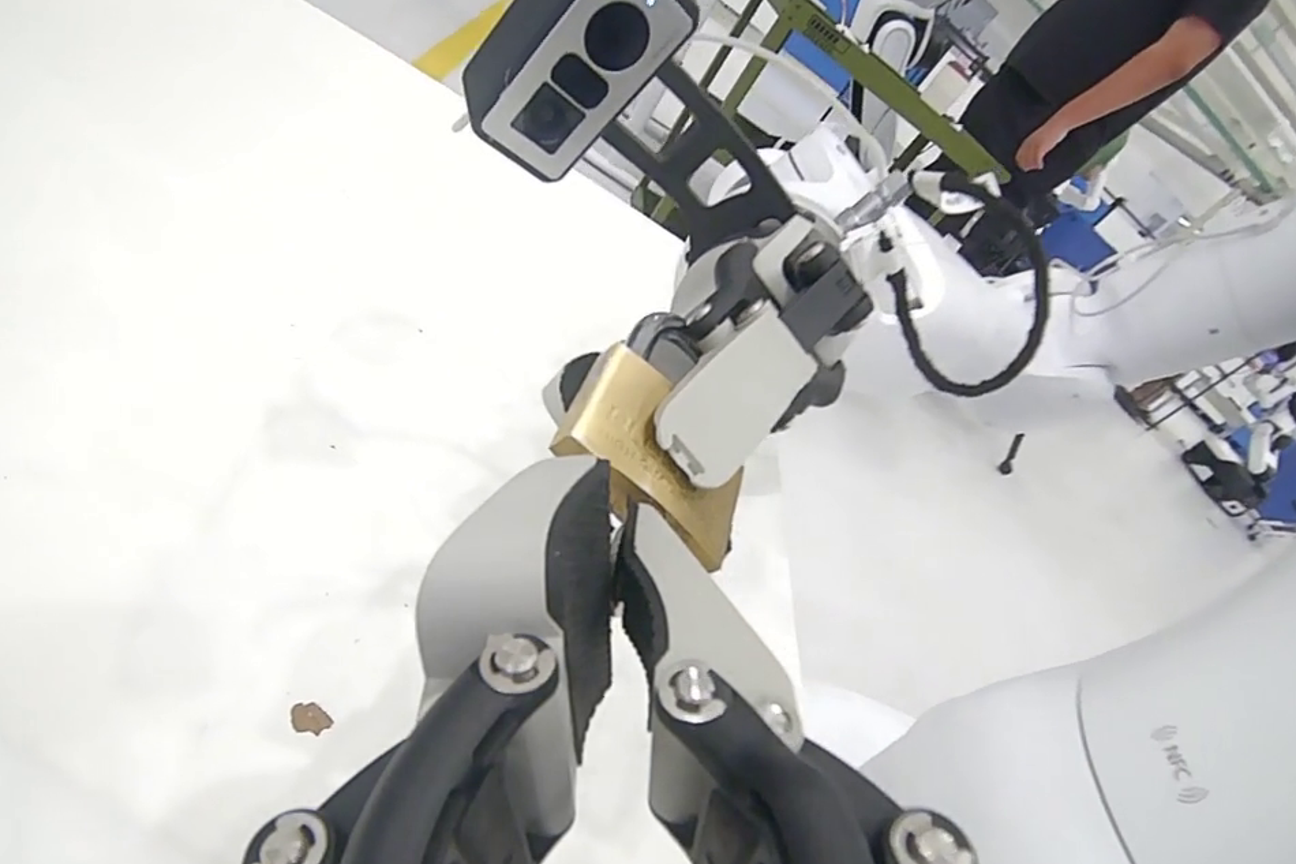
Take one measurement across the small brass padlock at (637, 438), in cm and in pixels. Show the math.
Actual size ≈ 4.4 cm
Endpoints: (579, 389), (731, 519)
Size in the image = √((731 − 579)² + (519 − 389)²) = 200 px
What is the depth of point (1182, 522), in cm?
418.8
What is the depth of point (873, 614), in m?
1.776
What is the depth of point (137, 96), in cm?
35.9
